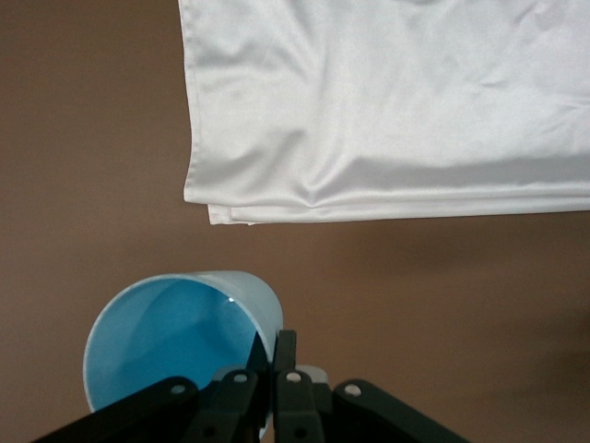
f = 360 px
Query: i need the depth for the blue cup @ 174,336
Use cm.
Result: approx. 18.7 centimeters
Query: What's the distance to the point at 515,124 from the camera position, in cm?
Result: approx. 34.6 centimeters
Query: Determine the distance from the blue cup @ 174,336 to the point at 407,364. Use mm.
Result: approx. 308 millimeters
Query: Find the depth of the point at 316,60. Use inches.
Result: approx. 14.3 inches
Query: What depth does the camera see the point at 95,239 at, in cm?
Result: approx. 43.8 centimeters
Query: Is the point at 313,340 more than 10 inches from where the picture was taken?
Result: yes
